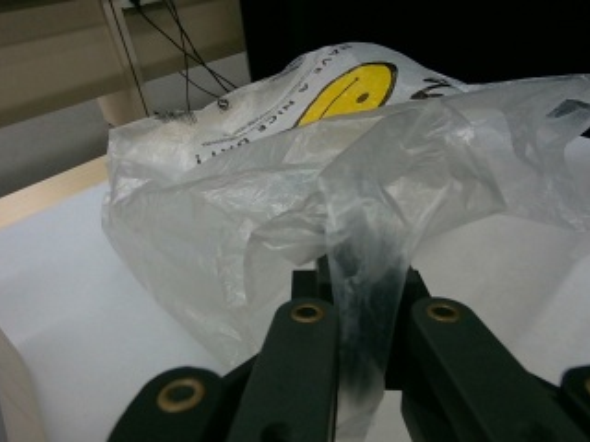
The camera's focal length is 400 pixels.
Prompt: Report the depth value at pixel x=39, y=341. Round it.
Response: about 27cm

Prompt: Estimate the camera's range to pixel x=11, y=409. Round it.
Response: about 18cm

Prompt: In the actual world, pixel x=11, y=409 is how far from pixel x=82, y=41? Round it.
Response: about 156cm

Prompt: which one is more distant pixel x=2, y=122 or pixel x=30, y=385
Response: pixel x=2, y=122

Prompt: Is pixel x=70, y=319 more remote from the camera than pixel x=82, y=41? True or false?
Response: false

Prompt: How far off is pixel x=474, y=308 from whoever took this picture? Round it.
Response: about 26cm

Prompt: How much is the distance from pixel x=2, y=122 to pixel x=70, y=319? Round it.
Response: about 143cm

